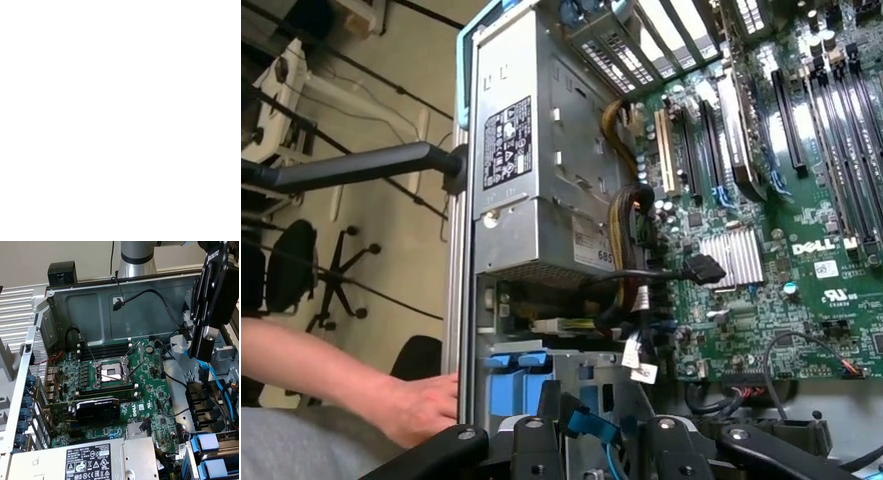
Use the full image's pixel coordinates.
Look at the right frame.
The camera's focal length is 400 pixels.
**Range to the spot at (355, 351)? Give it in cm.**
Estimated at 246.8 cm.

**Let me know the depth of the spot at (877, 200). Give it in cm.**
Looks like 26.9 cm.

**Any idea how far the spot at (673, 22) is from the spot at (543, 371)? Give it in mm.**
About 300 mm.

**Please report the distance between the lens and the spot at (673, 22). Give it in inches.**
The depth is 13.0 in.

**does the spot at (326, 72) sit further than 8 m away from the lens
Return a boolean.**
false

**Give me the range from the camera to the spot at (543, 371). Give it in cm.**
I'd say 25.2 cm.

